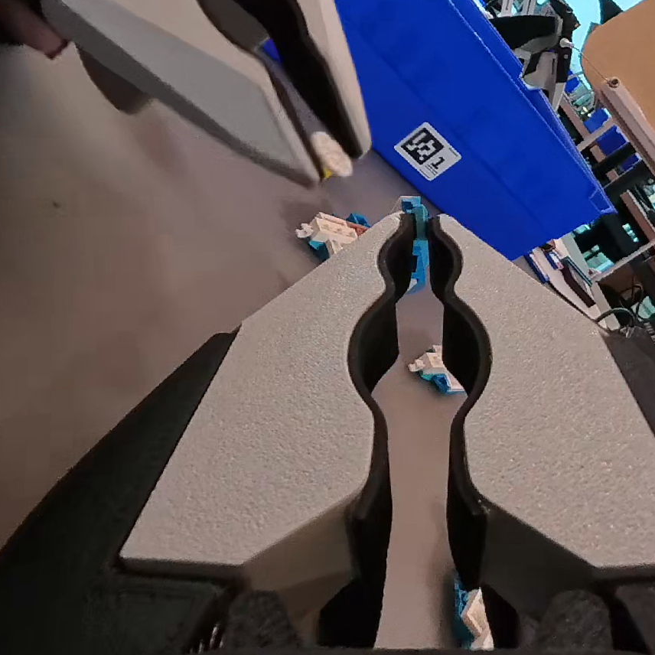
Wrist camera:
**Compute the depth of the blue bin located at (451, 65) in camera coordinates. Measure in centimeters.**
Approximately 36.0cm.

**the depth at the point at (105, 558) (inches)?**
Roughly 2.8in.

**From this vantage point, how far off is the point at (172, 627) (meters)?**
Its depth is about 0.065m.

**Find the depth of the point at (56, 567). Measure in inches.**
I'd estimate 2.8in.

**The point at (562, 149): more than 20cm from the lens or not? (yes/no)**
yes

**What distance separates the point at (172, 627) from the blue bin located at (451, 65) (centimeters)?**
It's about 36.4cm.

